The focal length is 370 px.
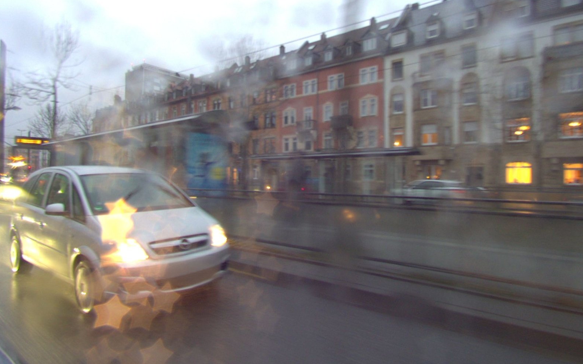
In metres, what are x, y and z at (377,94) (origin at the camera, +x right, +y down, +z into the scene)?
(9.43, -9.27, 40.22)

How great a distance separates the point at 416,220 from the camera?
13.8 metres

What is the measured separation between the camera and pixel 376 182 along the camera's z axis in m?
40.3

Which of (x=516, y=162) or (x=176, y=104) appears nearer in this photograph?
(x=516, y=162)

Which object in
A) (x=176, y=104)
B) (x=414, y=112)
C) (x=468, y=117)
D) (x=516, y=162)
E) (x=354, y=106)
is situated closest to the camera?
(x=516, y=162)

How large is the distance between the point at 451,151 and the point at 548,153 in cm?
750

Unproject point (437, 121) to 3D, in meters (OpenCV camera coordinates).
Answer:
(13.80, -5.58, 35.10)

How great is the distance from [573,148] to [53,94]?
3437 centimetres

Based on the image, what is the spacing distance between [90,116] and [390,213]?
35442 mm

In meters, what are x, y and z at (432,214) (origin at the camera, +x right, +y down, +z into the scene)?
(5.17, 1.17, 13.77)

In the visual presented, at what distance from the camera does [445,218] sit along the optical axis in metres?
13.4

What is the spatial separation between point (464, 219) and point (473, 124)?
24.6 m

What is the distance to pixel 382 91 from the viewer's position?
131ft

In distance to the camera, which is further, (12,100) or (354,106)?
(354,106)

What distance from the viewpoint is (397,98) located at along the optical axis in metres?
38.9

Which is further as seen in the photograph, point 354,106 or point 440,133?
point 354,106

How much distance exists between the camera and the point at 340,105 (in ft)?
142

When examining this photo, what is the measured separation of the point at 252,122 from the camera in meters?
8.65

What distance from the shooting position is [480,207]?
1547cm

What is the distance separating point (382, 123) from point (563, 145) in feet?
51.9

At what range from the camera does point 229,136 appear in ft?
28.9

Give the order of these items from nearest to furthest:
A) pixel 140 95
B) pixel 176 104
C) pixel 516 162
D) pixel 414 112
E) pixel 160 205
pixel 160 205 → pixel 140 95 → pixel 516 162 → pixel 414 112 → pixel 176 104

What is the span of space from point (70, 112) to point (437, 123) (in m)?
37.4
